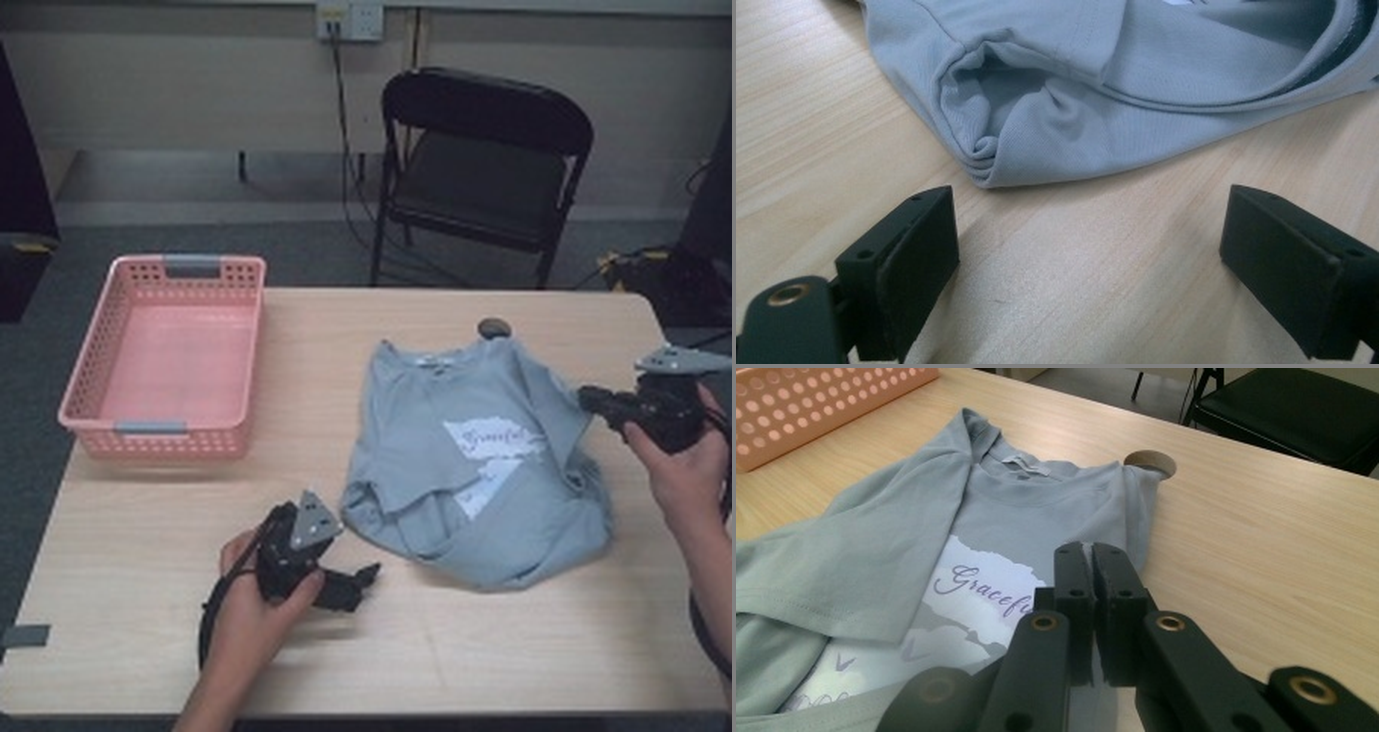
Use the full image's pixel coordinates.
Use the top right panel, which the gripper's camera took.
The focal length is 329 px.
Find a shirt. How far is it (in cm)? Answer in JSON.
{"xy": [1055, 129], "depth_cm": 11.2}
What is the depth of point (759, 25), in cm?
17.5
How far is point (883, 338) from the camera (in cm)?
6.1
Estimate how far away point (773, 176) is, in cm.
11.7
